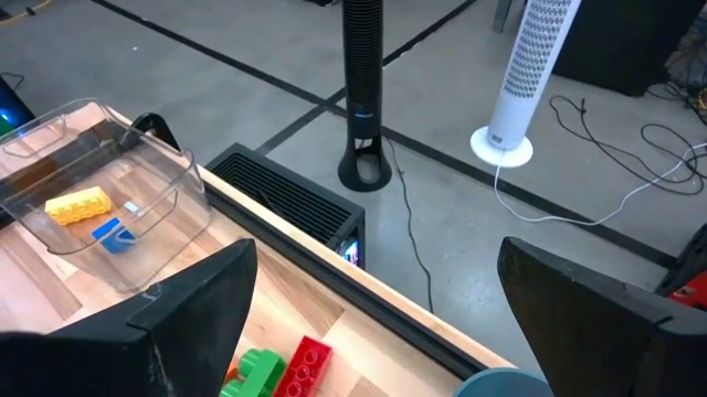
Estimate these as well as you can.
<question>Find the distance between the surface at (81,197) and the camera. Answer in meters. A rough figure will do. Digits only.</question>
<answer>0.48</answer>
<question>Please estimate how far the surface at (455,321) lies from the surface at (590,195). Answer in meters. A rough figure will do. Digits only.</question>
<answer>0.88</answer>
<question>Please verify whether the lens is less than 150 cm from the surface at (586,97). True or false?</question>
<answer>false</answer>
